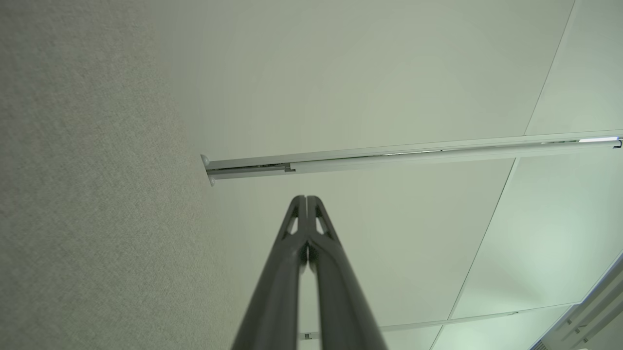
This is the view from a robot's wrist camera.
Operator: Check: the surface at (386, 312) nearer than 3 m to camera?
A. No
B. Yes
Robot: B. Yes
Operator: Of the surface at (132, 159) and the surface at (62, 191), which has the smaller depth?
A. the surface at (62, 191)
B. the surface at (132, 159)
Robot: A. the surface at (62, 191)
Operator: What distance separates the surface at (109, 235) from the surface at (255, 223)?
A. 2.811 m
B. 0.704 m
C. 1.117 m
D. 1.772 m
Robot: B. 0.704 m
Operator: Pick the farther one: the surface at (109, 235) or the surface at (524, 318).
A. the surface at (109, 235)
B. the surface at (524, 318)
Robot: B. the surface at (524, 318)
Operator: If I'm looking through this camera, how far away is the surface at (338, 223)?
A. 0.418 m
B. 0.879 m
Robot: B. 0.879 m
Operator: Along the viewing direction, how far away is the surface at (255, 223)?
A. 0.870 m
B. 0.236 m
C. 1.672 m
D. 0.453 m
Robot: A. 0.870 m
